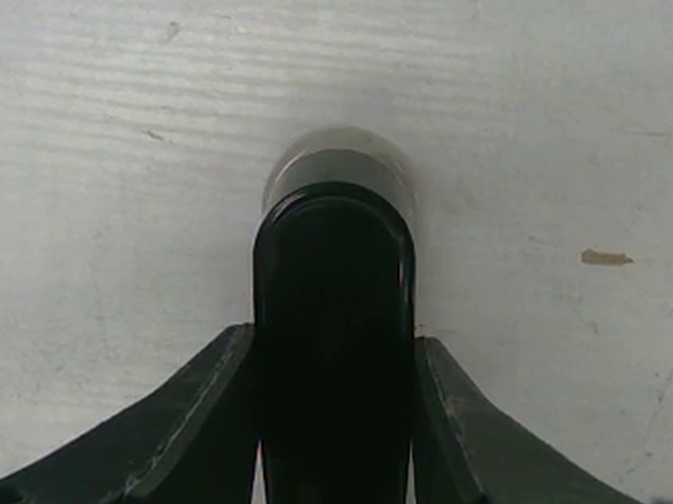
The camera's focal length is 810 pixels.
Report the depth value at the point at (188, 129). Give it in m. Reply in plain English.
Looks like 0.187 m.
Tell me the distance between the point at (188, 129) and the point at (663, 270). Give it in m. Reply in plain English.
approx 0.118 m
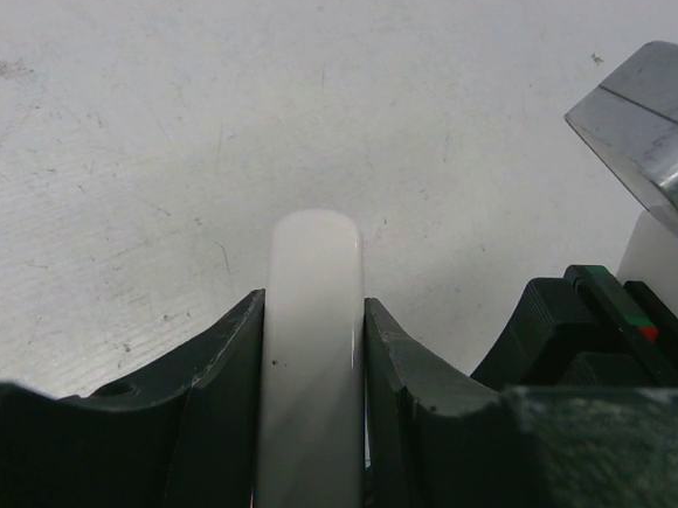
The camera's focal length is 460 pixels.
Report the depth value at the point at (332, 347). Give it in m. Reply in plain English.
Looks like 0.121 m.
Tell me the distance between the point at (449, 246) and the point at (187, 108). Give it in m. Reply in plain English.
approx 0.187 m
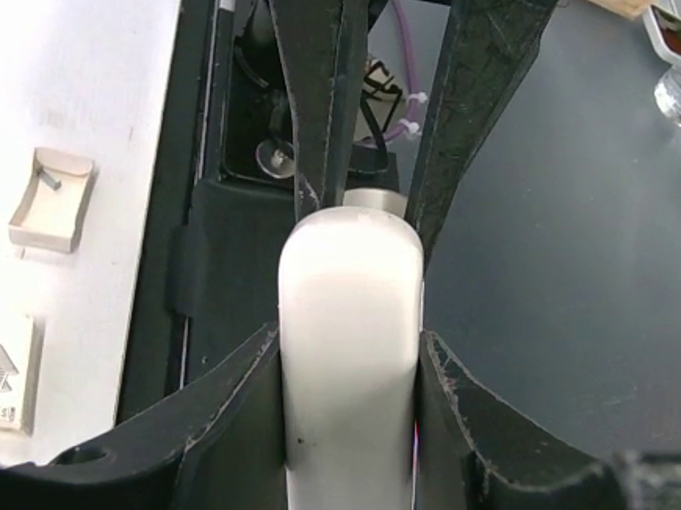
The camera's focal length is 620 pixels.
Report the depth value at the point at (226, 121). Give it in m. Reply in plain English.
Looks like 0.395 m.
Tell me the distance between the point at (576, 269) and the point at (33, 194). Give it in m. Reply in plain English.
approx 0.382 m
